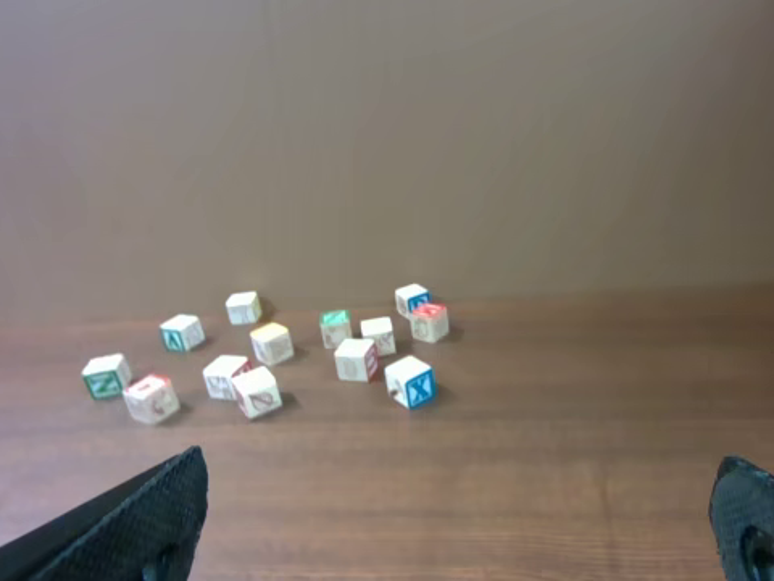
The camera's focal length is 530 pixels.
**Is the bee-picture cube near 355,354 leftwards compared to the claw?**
yes

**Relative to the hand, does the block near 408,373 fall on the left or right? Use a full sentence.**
From the hand's current position, the block near 408,373 is to the left.

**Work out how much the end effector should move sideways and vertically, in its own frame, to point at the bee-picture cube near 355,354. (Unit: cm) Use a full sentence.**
In the end effector's frame, pointing the fingers straight at the bee-picture cube near 355,354 calls for a shift of 10.1 cm left and 19.0 cm down.

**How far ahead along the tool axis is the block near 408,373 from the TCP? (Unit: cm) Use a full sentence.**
Measured along the approach axis, the fingertips are short of the block near 408,373 by 30.6 cm.

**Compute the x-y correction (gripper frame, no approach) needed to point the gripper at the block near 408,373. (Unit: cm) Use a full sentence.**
Aligning the claw with the block near 408,373 in the gripper's own frame takes 4.6 cm left and 18.1 cm down.

